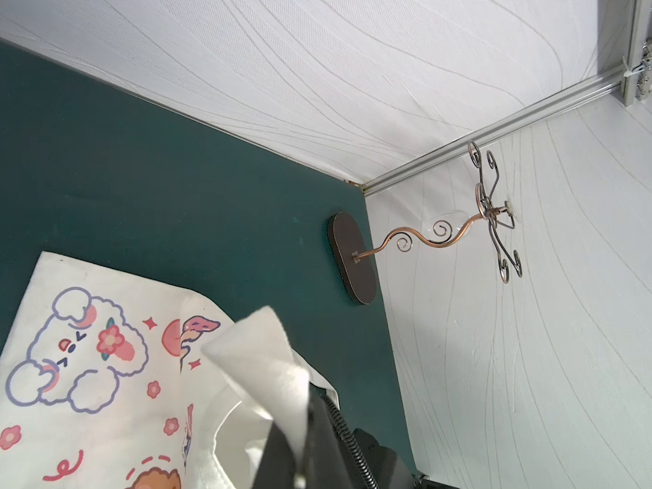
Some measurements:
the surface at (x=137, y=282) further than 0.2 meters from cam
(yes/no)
yes

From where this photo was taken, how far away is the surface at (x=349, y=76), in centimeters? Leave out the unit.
52.0

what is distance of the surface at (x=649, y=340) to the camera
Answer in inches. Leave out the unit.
23.1

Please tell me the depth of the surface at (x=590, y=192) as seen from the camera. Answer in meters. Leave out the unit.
0.658

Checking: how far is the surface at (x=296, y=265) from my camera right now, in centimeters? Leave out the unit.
62.1

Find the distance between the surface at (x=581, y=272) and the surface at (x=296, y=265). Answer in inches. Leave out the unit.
21.9

